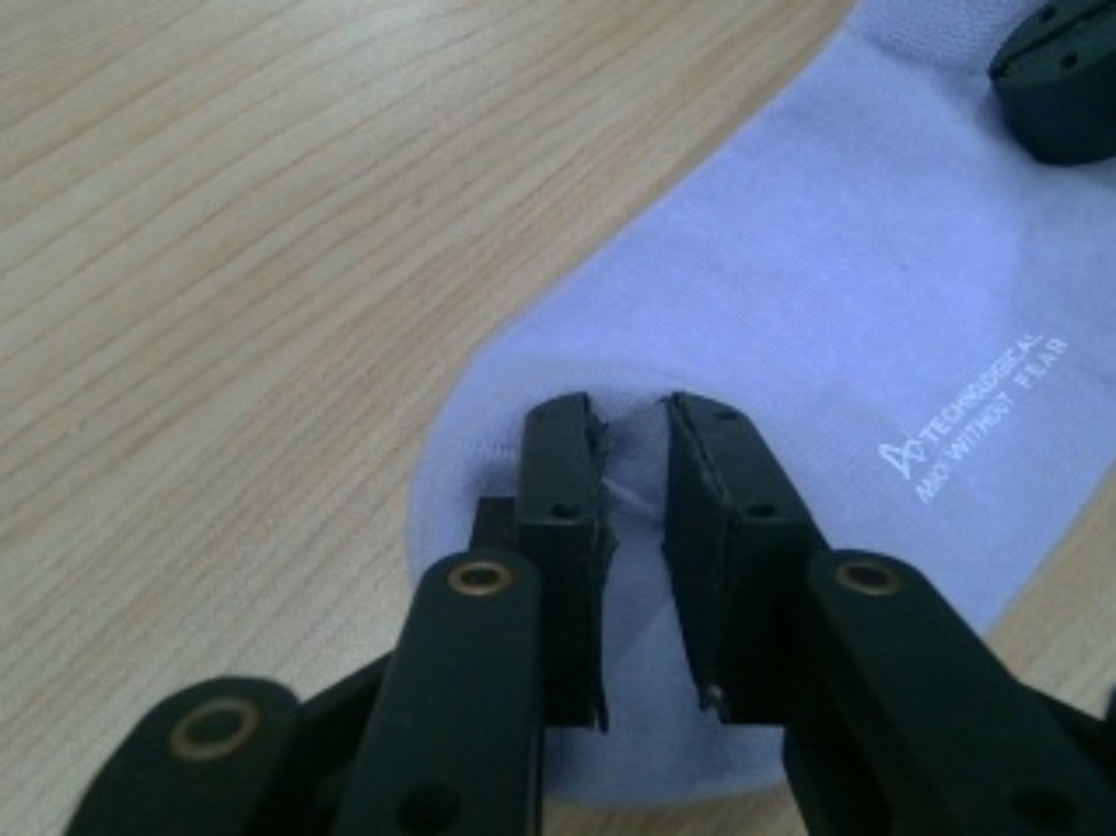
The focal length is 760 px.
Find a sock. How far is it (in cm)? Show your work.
Location: (925, 295)
Edges: (680, 182), (1034, 569)
Size in pixels = sqrt((1034 - 680)^2 + (569 - 182)^2) = 524 px
Real size: about 8.5 cm
Distance = focal length * real size / size in pixels = 760 * 8.5 / 524 = 12.3 cm
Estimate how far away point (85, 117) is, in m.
0.149
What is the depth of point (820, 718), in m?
0.070
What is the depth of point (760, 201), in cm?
13.2
